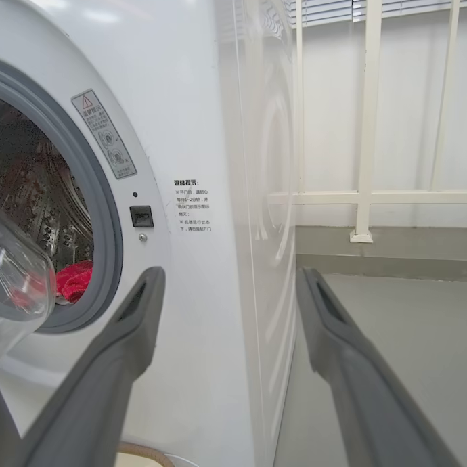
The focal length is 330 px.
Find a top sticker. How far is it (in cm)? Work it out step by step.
Position in the image: (86, 102)
Endpoints: (81, 93), (129, 175)
Span in pixels = √((129 − 81)² + (175 − 93)²) = 95 px
Actual span ≈ 8.4 cm
Distance = focal length × actual span / span in pixels = 330 × 8.4 / 95 = 29.2 cm
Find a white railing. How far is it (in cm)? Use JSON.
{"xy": [366, 197], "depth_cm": 117.1}
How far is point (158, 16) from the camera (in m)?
0.237
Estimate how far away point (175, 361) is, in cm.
37.4
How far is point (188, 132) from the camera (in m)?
0.264
